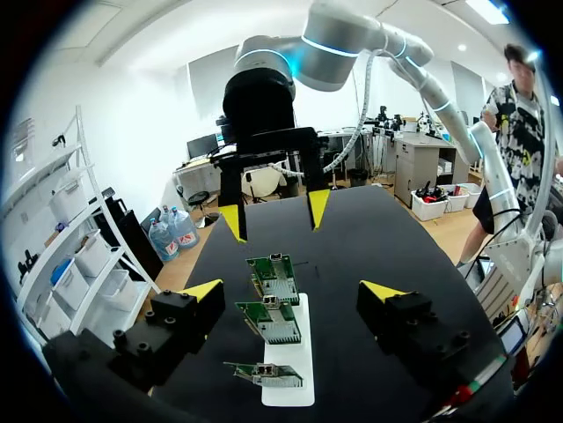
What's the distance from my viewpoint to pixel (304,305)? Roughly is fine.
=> 0.33 metres.
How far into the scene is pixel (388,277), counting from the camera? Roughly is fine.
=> 0.35 metres.
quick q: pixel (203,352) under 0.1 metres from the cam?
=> No.
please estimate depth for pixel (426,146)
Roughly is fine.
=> 1.46 metres.
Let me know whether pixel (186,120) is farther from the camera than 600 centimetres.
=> No.
